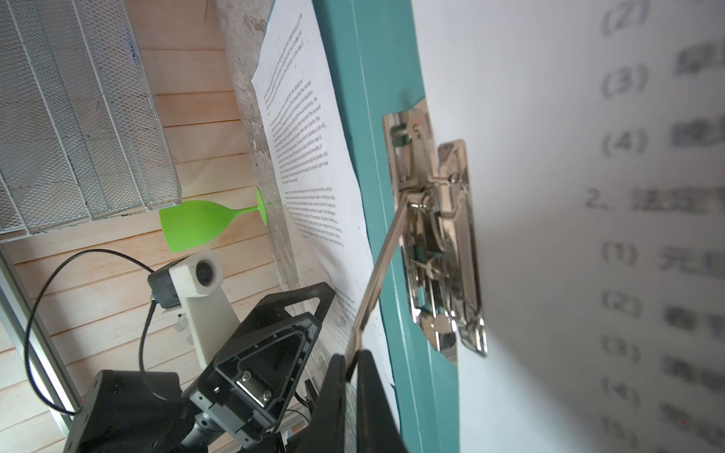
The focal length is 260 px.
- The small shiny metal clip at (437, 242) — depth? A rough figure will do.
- Somewhere near 92 mm.
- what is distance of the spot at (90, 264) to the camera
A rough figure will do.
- 461 mm.
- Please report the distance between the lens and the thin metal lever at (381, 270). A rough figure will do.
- It's 94 mm away.
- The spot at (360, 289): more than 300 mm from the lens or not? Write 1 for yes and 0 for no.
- 0
